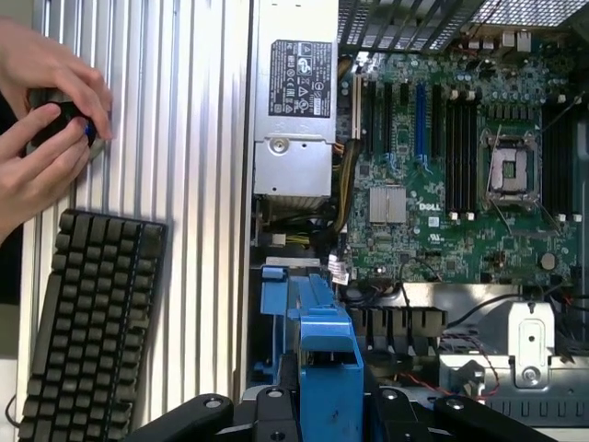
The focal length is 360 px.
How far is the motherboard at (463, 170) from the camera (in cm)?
44.3
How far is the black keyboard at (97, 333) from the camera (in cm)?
40.8
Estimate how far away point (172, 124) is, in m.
0.457
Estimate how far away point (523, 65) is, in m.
0.448
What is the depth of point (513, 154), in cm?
44.2
